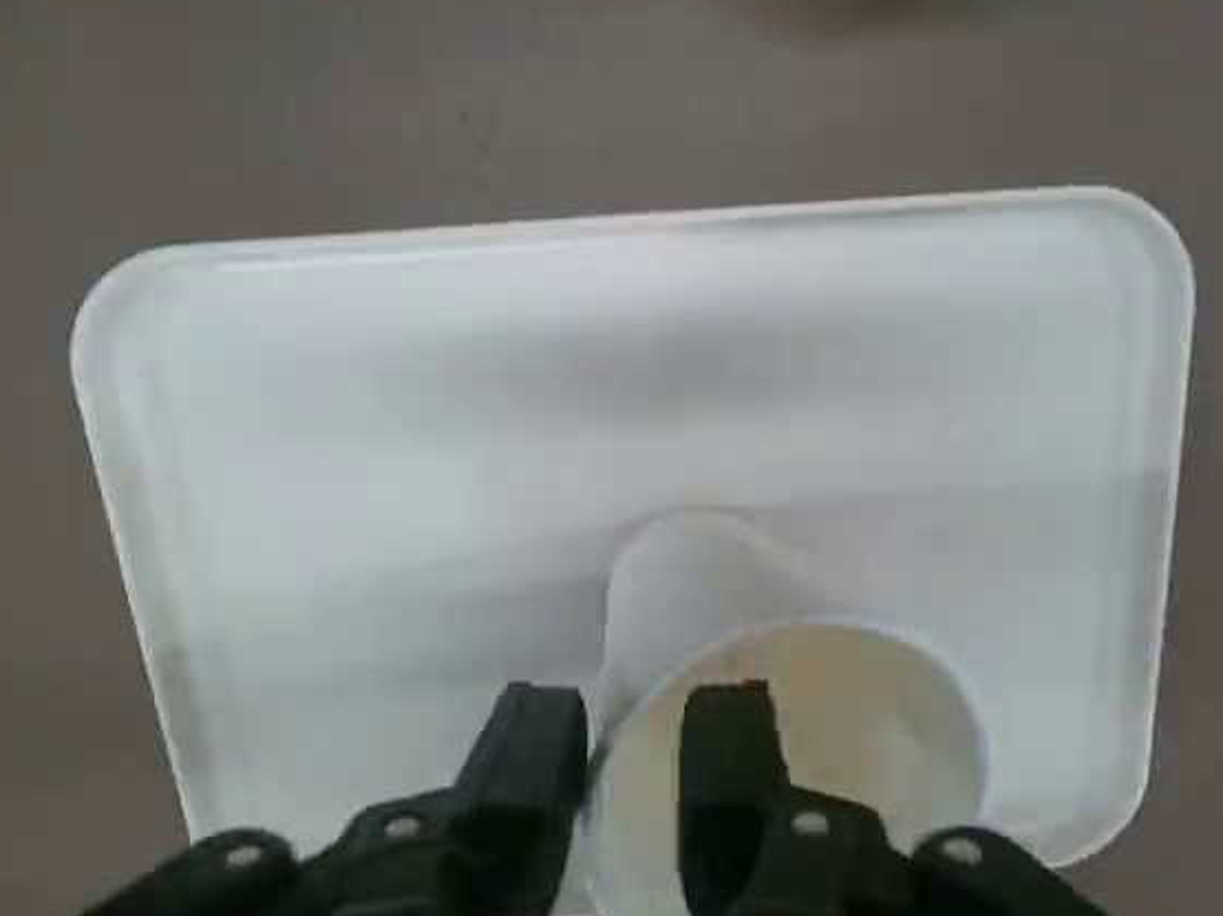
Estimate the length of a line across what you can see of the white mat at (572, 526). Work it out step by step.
Real size ≈ 31.4 cm
Opposite edges: (111, 526), (1171, 526)
Size in the image = 1171 − 111 = 1060 px
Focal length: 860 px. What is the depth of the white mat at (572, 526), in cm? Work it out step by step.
Distance from the camera = focal length × real size / size in the image = 860 × 31.4 / 1060 = 25.5 cm
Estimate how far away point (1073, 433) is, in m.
0.253
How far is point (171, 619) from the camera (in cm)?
25.0
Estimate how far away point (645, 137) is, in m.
0.228
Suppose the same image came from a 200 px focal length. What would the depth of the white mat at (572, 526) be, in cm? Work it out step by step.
Distance from the camera = focal length × real size / size in the image = 200 × 31.4 / 1060 = 5.9 cm
